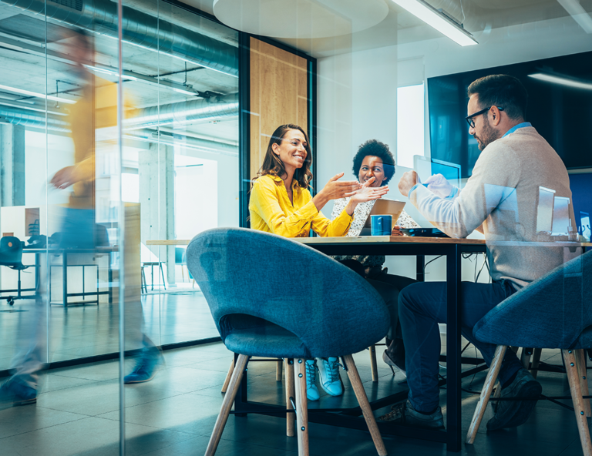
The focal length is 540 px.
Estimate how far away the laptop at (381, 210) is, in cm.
194.7
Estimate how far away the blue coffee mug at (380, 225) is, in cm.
186.8
